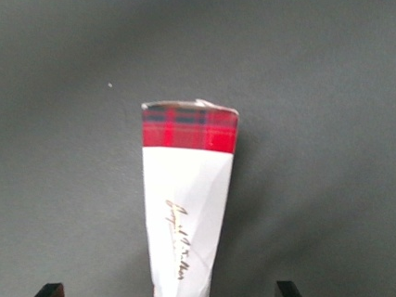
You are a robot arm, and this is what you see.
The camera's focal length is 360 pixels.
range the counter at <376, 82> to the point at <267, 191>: 10 cm.
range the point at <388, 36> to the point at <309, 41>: 5 cm.
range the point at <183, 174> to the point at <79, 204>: 14 cm.
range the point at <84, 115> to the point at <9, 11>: 10 cm.
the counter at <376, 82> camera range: 25 cm.
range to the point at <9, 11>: 27 cm.
